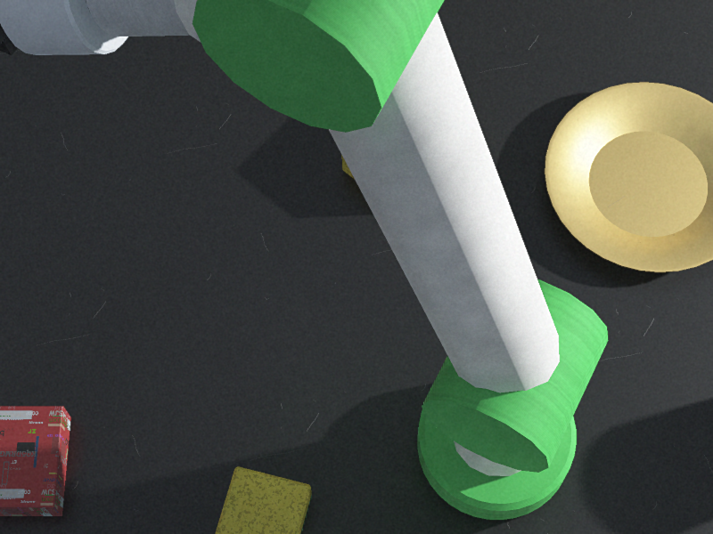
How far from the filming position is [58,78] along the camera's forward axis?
111.8 cm

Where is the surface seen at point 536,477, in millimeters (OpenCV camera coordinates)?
(124, 145, 947)

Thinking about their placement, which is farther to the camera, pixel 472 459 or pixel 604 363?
pixel 604 363

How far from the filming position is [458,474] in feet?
3.110

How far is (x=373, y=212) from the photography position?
66.5 cm

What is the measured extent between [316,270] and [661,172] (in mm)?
282

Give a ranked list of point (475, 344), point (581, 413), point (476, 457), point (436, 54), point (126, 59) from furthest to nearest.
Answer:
point (126, 59), point (581, 413), point (476, 457), point (475, 344), point (436, 54)

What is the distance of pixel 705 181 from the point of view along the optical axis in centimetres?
107.2

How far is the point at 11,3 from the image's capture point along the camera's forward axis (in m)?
0.703

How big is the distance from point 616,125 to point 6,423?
20.43 inches

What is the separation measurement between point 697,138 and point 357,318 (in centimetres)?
30.6

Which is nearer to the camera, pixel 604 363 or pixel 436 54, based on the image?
pixel 436 54

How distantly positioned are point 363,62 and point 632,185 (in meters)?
0.597

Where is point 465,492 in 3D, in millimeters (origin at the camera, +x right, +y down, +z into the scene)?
(75, 155, 943)

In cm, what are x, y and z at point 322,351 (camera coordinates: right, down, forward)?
(-2.6, 6.3, 102.2)

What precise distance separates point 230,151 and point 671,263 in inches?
13.91

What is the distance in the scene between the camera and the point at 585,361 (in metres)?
0.825

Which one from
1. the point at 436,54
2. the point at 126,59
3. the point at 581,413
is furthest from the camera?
the point at 126,59

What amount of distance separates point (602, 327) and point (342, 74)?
36.3 centimetres

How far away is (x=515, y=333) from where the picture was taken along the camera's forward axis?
0.750m

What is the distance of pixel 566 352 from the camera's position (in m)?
0.814

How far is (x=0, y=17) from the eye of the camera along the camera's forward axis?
71.1cm

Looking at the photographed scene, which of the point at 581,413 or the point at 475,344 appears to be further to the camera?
the point at 581,413
